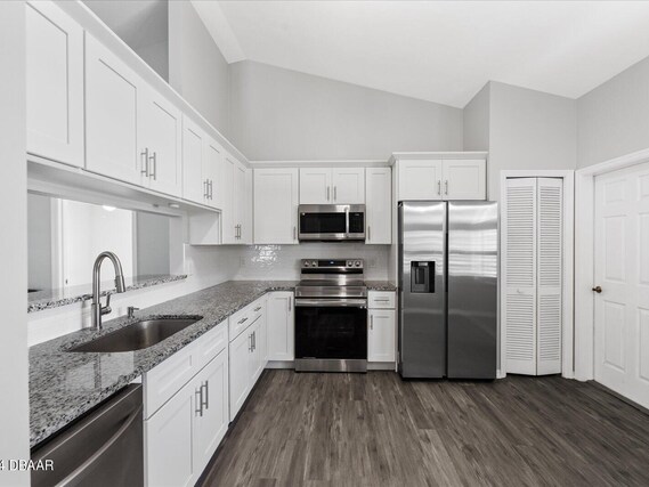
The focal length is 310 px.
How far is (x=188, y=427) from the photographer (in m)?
1.60

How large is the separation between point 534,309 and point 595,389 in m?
0.86

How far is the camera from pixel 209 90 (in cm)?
328

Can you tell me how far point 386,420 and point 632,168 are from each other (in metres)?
2.98

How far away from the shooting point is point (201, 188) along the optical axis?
8.13ft

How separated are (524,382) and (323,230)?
2.58m

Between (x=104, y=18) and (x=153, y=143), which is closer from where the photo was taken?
(x=153, y=143)

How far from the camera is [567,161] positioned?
3166 mm

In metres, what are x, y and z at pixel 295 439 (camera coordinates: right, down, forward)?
(-0.20, 1.39, 2.23)

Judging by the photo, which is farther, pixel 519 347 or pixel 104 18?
pixel 519 347

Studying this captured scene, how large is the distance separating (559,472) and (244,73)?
480 centimetres

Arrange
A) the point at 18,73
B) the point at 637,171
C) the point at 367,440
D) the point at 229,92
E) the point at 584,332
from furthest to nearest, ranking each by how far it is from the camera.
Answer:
the point at 229,92
the point at 584,332
the point at 637,171
the point at 367,440
the point at 18,73

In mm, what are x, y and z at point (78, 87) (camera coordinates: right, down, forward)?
(-1039, -659, 1335)

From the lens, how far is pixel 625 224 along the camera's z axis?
9.04ft

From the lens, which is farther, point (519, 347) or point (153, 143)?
point (519, 347)

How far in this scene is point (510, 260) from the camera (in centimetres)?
324

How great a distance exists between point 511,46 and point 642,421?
3207 millimetres

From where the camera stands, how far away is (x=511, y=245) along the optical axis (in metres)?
3.24

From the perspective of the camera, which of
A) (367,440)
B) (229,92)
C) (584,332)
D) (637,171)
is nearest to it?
(367,440)

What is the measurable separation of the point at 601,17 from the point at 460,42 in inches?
38.0

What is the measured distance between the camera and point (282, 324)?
3.41 meters

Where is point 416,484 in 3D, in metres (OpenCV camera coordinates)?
(0.54, 1.40, 1.81)

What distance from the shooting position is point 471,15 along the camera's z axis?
2.44m
